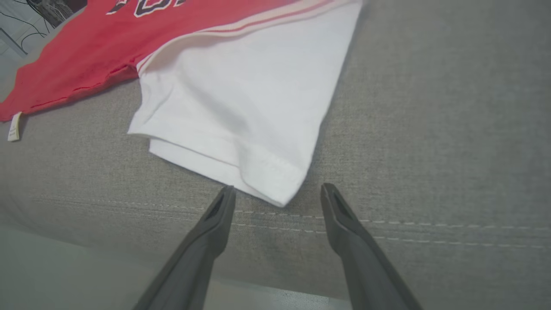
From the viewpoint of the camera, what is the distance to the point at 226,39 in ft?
0.45

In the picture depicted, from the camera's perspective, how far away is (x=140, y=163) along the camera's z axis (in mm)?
139

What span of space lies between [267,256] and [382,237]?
0.06 meters

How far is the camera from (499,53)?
3.40 inches

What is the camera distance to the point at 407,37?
103mm

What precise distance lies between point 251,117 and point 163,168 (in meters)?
0.07

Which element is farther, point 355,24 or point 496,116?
point 355,24

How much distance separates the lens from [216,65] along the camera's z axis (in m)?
0.13

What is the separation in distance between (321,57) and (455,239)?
0.10 meters

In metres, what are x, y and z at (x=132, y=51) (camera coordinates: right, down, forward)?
(-0.116, -0.085, 0.170)

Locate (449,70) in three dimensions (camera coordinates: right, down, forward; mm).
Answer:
(78, -37, 91)

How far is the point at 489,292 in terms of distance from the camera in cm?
7.5

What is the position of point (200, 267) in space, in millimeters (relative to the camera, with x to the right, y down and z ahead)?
(-23, 35, 65)

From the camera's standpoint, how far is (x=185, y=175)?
12.4 cm

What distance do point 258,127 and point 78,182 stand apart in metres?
0.16

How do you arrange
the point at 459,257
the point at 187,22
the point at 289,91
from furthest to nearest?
the point at 187,22
the point at 289,91
the point at 459,257

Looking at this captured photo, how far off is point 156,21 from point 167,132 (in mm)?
123

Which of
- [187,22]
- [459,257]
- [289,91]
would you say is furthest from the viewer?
[187,22]

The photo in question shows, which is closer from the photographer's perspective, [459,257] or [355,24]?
[459,257]

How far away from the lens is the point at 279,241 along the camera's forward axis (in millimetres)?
100

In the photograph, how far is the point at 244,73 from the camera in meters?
0.12

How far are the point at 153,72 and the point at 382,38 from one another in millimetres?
142

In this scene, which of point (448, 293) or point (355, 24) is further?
point (355, 24)
